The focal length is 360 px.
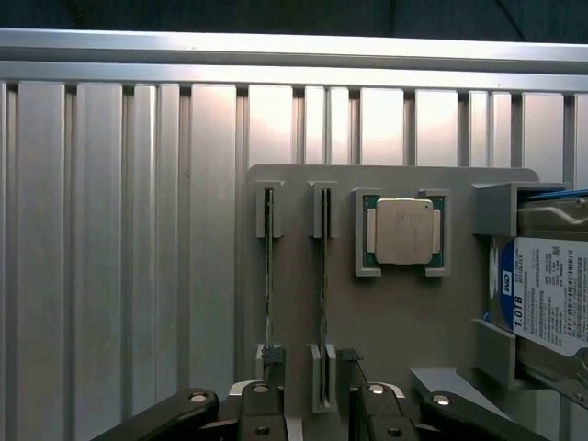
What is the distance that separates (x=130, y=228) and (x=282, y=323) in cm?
12.5

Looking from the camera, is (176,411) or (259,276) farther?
(259,276)

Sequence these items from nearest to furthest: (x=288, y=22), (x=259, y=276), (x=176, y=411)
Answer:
1. (x=176, y=411)
2. (x=259, y=276)
3. (x=288, y=22)

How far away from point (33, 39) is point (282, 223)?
216 millimetres

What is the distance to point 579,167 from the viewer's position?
0.864 feet

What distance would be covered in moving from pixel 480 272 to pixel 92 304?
0.27m

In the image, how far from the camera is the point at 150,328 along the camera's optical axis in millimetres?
253

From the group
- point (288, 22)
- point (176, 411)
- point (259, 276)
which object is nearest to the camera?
point (176, 411)

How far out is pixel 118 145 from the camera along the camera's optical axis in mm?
253

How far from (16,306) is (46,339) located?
31mm

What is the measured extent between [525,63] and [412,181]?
126 millimetres

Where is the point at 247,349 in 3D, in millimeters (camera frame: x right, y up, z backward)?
(-32, -87, -251)

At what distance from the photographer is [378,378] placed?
0.25 m

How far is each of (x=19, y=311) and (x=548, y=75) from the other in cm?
41.7

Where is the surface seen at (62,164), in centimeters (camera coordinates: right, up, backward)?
(-16.2, 4.2, -25.1)

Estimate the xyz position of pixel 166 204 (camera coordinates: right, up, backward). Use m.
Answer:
(-0.089, 0.014, -0.254)

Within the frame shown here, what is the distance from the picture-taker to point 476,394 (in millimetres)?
219

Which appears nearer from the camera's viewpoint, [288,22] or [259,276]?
[259,276]

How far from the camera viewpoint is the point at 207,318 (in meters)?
0.25

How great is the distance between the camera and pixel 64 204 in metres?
0.25

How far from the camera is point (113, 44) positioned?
25.1cm

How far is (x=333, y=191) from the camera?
0.23 meters
